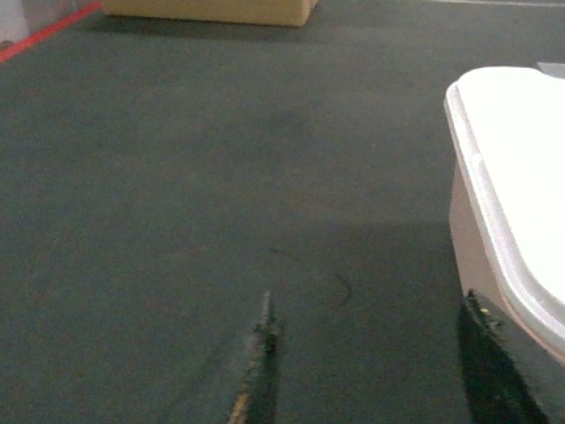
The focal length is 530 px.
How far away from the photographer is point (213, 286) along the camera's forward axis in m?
0.465

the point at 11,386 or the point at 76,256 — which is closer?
the point at 11,386

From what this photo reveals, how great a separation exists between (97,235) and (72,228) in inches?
1.16

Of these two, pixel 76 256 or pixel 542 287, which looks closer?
pixel 542 287

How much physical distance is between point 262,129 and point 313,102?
0.402ft

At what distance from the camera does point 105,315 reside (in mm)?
441

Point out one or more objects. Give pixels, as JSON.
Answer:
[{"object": "box", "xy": [483, 247]}]

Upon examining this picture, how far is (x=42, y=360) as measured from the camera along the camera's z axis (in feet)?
1.328

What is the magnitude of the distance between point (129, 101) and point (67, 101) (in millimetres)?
92

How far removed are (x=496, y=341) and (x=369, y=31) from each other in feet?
3.681

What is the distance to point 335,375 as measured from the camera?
0.382 meters

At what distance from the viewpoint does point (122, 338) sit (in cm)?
41.9

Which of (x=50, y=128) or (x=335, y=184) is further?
(x=50, y=128)

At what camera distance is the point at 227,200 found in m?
0.578

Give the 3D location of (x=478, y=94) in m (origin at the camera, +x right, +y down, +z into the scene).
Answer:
(0.156, -0.094, 0.405)

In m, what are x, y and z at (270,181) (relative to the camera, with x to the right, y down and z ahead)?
(-0.013, -0.035, 0.610)

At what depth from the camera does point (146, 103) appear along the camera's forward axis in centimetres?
79.9

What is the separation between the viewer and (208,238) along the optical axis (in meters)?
0.521
